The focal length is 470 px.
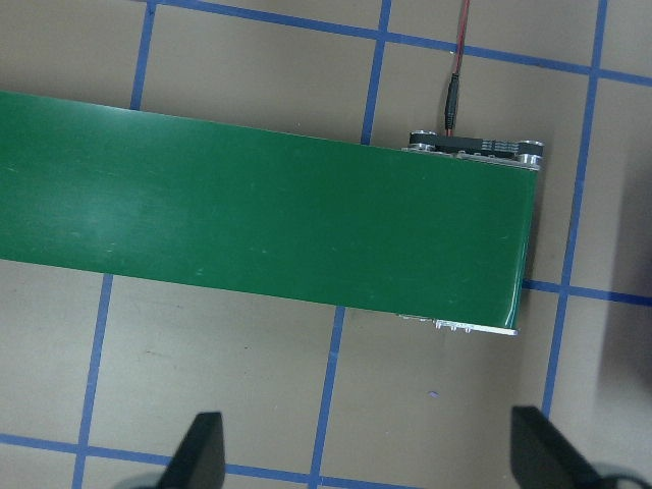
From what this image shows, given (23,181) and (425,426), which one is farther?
(425,426)

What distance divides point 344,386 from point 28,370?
32.7cm

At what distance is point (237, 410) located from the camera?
492mm

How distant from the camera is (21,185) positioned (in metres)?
0.410

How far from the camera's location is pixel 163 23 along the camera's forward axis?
0.484 m

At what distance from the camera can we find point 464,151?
441 millimetres

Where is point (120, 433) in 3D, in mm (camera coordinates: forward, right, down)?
(487, -217, 196)

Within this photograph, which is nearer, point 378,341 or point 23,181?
point 23,181

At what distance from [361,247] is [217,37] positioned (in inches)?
10.53

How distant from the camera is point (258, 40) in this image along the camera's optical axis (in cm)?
48.8

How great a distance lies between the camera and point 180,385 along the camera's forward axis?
0.489m

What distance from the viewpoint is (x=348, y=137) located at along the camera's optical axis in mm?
494

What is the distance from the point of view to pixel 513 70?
502 mm

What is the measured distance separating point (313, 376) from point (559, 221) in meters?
0.311

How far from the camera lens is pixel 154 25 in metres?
0.483

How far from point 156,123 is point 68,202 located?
0.338ft

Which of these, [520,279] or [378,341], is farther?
[378,341]

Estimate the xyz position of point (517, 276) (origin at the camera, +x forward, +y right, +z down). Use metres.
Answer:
(0.433, 0.172, 0.030)

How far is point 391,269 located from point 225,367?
8.11 inches

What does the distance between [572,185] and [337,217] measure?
269mm

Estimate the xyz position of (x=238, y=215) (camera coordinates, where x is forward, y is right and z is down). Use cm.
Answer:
(42.0, -8.1, -2.5)
